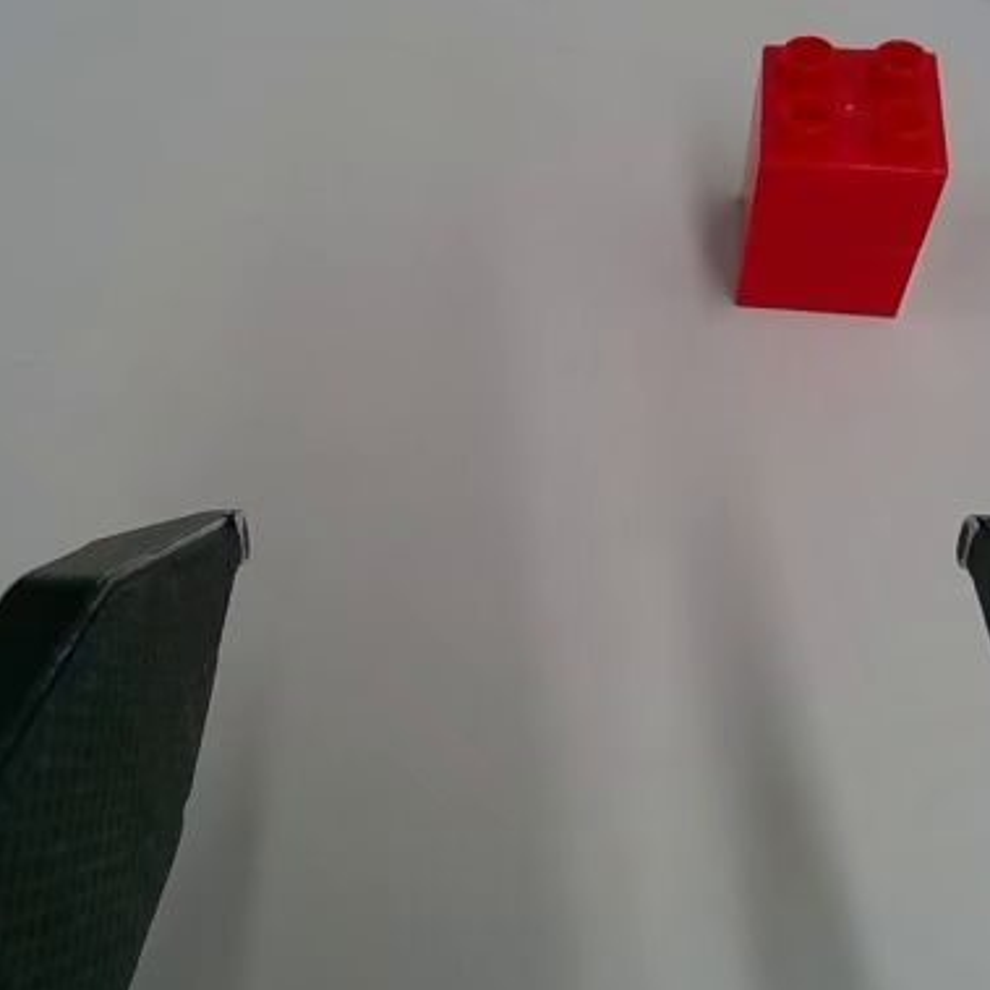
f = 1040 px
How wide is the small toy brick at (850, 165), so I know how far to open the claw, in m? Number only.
0.032
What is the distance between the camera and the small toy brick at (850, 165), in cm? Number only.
17.0
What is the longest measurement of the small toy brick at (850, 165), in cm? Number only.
4.7
